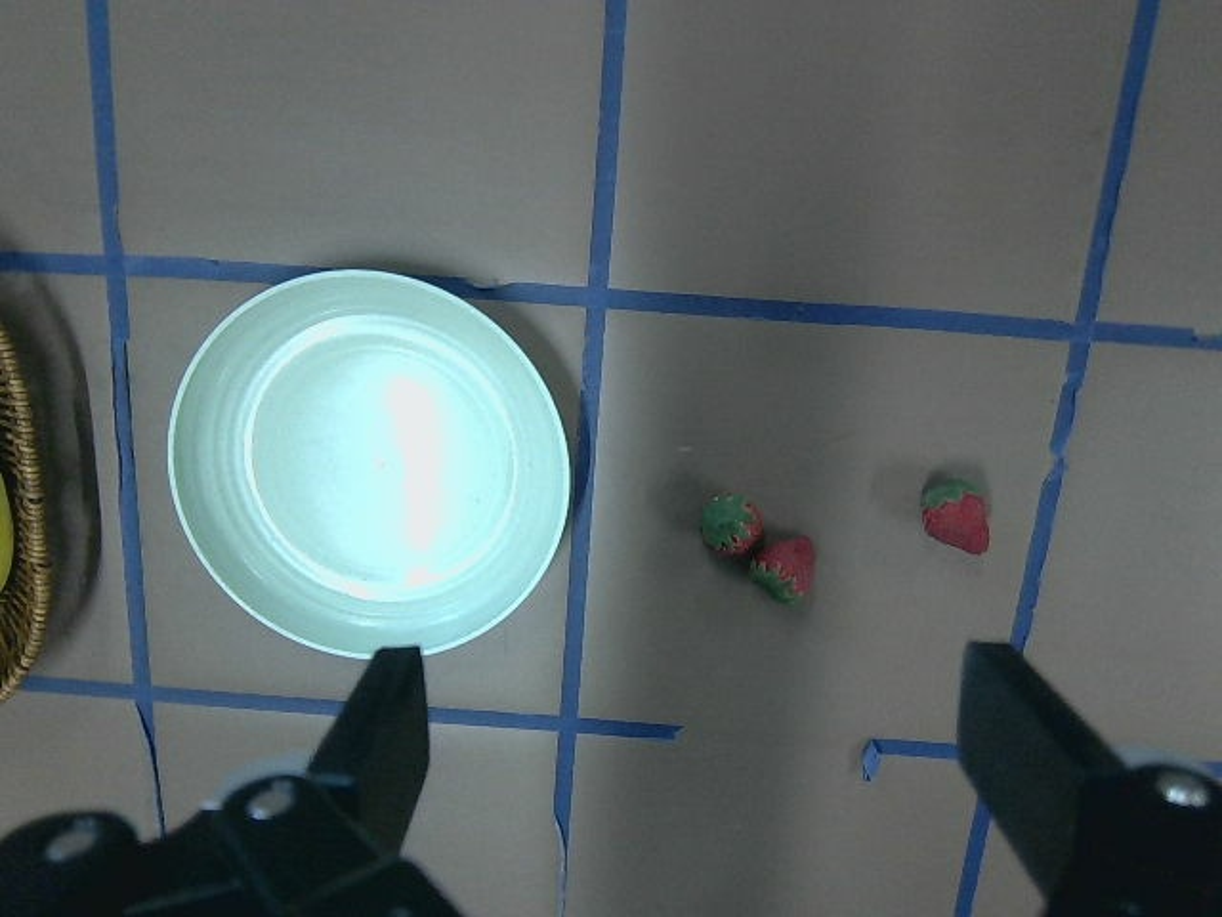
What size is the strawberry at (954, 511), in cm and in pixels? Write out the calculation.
True size ≈ 3.3 cm
Edge pixels: (954, 480), (954, 547)
Size in the image = 547 - 480 = 67 px
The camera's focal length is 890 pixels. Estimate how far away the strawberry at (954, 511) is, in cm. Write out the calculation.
Depth = focal length × true size / size in the image = 890 × 3.3 / 67 = 43.8 cm
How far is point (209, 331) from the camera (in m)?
0.443
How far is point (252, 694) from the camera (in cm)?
49.4
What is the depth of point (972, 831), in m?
0.507
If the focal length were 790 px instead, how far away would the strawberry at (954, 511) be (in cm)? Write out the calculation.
Depth = focal length × true size / size in the image = 790 × 3.3 / 67 = 38.9 cm
